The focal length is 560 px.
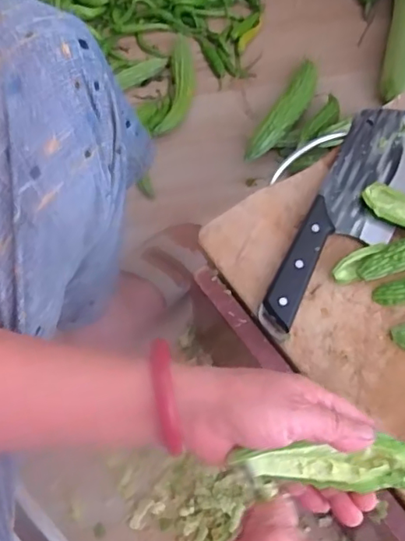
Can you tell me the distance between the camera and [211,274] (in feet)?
1.764

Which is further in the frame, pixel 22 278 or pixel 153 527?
pixel 153 527

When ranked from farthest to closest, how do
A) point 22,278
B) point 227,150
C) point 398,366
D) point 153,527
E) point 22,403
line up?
point 227,150 → point 153,527 → point 398,366 → point 22,278 → point 22,403

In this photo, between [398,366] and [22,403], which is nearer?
[22,403]

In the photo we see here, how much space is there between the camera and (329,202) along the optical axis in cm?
54.6

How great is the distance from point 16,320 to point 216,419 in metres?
0.158

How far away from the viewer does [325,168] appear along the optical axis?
566mm

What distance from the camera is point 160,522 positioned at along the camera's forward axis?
0.661 metres

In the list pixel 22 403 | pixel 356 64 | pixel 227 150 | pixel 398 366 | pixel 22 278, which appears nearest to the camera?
pixel 22 403

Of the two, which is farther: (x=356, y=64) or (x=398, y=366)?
(x=356, y=64)

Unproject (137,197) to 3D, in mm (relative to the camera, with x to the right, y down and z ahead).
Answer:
(-96, -106, 845)

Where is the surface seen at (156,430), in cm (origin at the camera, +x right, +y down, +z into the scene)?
(-2.8, 9.9, 34.2)

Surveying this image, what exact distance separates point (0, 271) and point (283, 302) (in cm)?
24.1

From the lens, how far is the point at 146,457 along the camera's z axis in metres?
0.696

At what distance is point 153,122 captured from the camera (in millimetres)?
840

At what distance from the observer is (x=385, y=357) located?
49.9cm

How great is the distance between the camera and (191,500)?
25.97 inches

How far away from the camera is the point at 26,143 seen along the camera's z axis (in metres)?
0.363

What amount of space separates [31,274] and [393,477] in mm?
278

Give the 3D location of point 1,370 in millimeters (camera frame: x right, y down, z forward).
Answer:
(-121, 61, 340)

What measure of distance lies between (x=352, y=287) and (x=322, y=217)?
2.77 inches

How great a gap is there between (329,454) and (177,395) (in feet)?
0.376

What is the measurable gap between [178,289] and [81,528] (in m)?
0.312
